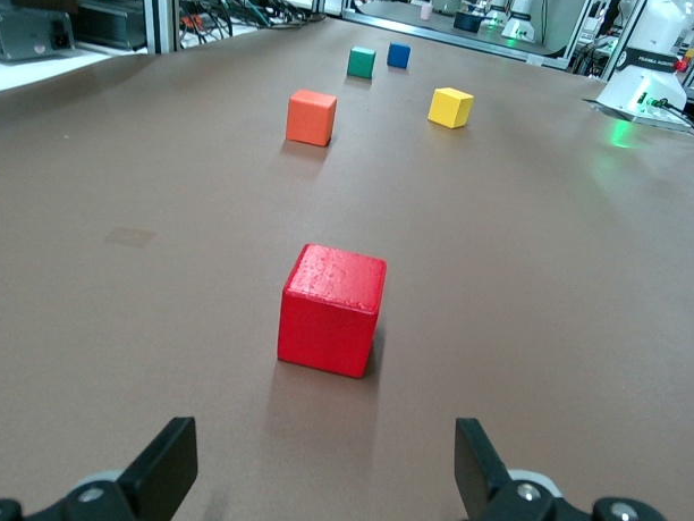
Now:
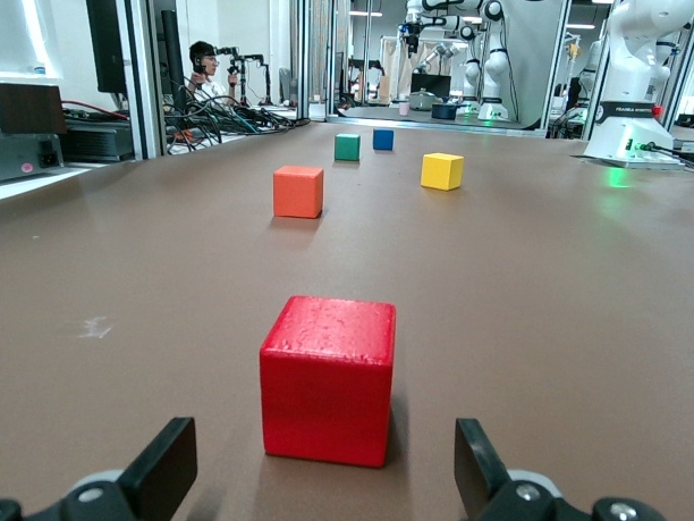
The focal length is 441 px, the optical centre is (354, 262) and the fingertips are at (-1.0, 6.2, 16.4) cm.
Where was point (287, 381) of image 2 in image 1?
[300, 314]
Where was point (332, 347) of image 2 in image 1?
[336, 293]
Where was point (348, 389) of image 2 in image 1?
[344, 326]
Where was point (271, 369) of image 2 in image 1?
[289, 304]
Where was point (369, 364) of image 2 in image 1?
[361, 311]
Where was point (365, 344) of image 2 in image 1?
[360, 293]
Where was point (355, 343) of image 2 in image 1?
[353, 292]
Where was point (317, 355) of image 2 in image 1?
[324, 298]
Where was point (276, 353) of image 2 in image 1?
[294, 293]
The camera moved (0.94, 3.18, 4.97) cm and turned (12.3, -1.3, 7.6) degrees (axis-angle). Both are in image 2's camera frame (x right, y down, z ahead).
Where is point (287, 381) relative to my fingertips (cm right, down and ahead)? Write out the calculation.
Same point in image 1: (300, 314)
Lens distortion: small
With the camera's turn undone = (300, 314) rotated by (-12.3, 1.3, -7.6) degrees = (322, 420)
Parallax in y = 420 - 381 = 39 px
Pixels from centre = 420 - 262 = 158 px
Depth = (focal length * move down - pixels from centre * move ahead) / parallax = (441 * 3.18 - 158 * 4.97) / 39 = (1402.38 - 785.26) / 39 = 617.12 / 39 = 15.8 cm
Right of the camera = (x - centre x) * depth / focal length = (287 - 354) * 15.8 / 441 = -2.4 cm
Down from the camera = (y - centre y) * depth / focal length = (381 - 262) * 15.8 / 441 = 4.3 cm
Offset = (right, down, depth) - fingertips = (-2.4, 4.3, 15.8) - (-1.0, 6.2, 16.4) = (-1.4, -1.9, -0.6) cm
Is that point where the fingertips would close? no
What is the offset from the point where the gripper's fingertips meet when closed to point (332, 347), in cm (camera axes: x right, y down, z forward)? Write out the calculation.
Same point in image 1: (336, 293)
Lens distortion: small
With the camera's turn undone = (336, 293) rotated by (-12.3, 1.3, -7.6) degrees = (356, 392)
Parallax in y = 392 - 347 = 45 px
Pixels from centre = 392 - 262 = 130 px
Depth = (focal length * move down - pixels from centre * move ahead) / parallax = (441 * 3.18 - 130 * 4.97) / 45 = (1402.38 - 646.1) / 45 = 756.28 / 45 = 16.8 cm
Right of the camera = (x - centre x) * depth / focal length = (332 - 354) * 16.8 / 441 = -0.8 cm
Down from the camera = (y - centre y) * depth / focal length = (347 - 262) * 16.8 / 441 = 3.2 cm
Offset = (right, down, depth) - fingertips = (-0.8, 3.2, 16.8) - (-1.0, 6.2, 16.4) = (0.2, -3.0, 0.4) cm
Is that point where the fingertips would close? no
